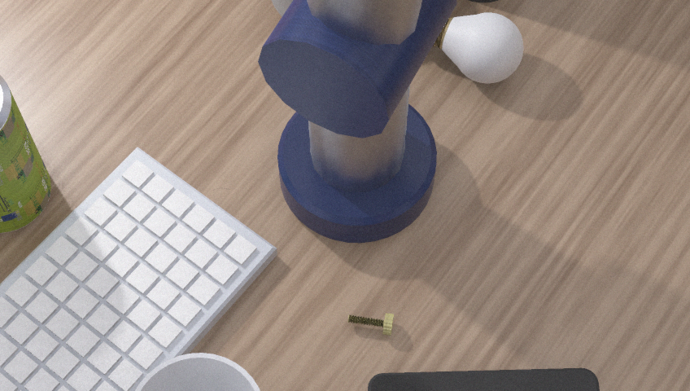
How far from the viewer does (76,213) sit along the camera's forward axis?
0.83 meters

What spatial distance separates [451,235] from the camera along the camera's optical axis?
0.83m

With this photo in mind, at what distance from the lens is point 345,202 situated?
2.645 ft

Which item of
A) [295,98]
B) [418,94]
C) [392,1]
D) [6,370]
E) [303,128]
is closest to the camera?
[392,1]

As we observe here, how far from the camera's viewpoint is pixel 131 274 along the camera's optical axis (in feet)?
2.63

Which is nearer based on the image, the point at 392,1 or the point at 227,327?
the point at 392,1

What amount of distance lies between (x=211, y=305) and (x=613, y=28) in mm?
378

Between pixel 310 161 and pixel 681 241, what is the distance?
26.5 cm

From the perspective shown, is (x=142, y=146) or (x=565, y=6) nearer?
(x=142, y=146)

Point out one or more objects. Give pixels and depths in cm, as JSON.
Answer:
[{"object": "bulb", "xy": [482, 46], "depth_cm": 85.1}]

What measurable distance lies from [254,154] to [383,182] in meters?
0.11

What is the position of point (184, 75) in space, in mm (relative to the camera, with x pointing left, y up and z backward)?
(121, 90, -896)

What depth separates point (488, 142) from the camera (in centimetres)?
86.8

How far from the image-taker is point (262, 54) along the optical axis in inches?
26.80

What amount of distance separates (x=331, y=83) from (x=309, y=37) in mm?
34

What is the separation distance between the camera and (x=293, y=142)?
82.8cm

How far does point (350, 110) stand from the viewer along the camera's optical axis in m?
0.69

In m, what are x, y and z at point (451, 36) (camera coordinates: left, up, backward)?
(-0.077, 0.116, -0.866)
